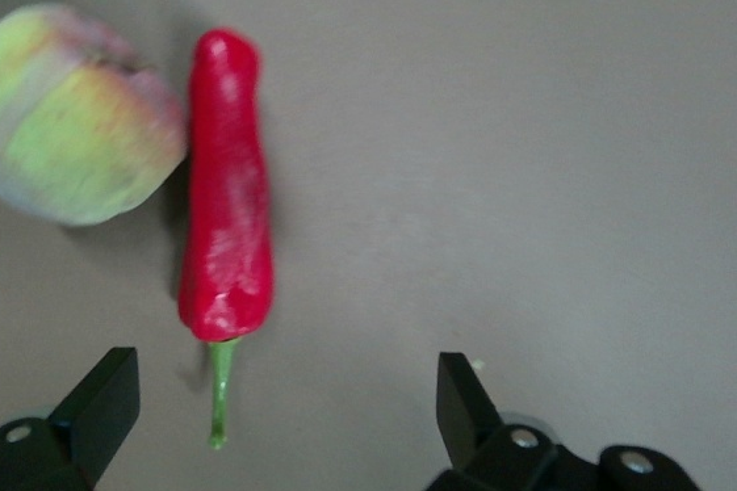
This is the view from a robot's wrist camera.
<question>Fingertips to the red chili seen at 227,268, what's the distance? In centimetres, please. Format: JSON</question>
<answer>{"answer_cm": 5.9}</answer>
